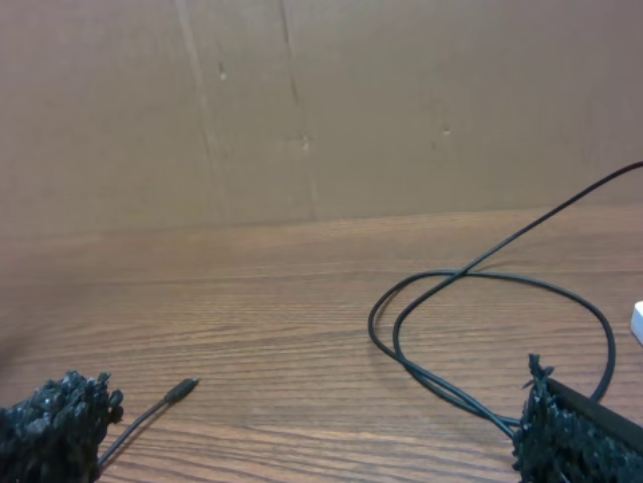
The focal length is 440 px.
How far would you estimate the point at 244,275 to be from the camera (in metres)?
0.537

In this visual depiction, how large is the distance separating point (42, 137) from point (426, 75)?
23.83 inches

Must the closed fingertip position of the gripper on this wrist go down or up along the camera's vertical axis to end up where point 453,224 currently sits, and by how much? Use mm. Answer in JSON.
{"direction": "up", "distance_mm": 57}

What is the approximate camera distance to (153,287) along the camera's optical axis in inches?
21.41

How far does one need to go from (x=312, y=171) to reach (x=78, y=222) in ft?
1.426

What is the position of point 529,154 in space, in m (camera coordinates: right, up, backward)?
(0.270, 0.112, -0.562)

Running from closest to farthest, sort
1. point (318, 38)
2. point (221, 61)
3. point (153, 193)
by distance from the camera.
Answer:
point (318, 38) → point (221, 61) → point (153, 193)

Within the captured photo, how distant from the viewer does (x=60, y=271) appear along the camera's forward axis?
635 mm

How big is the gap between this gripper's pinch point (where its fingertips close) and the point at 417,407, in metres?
0.250

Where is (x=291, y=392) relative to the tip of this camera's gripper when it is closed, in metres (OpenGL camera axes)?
(-0.023, -0.087, -0.256)

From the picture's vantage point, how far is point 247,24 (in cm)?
56.2

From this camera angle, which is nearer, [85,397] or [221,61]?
[85,397]

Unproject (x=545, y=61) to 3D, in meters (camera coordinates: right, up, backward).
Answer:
(0.266, 0.214, -0.513)

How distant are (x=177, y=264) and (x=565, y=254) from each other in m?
0.480

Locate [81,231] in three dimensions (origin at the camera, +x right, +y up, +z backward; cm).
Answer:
(-42.4, 1.8, -75.8)

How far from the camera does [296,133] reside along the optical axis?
0.611 meters

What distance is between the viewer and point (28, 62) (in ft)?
2.109

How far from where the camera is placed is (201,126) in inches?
24.95

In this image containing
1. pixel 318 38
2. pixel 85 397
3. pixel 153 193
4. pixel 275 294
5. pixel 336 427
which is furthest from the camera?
pixel 153 193

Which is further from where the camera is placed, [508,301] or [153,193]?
[153,193]

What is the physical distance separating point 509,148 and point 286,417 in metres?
0.440

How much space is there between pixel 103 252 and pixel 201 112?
26.8 centimetres

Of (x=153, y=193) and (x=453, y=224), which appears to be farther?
(x=153, y=193)

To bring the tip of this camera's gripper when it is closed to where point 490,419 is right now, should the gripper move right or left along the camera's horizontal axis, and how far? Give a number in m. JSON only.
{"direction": "right", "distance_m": 0.117}

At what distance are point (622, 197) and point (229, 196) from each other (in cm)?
54.5

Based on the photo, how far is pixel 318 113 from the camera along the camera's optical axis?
23.36 inches

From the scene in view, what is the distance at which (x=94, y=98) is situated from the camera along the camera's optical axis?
64.8 cm
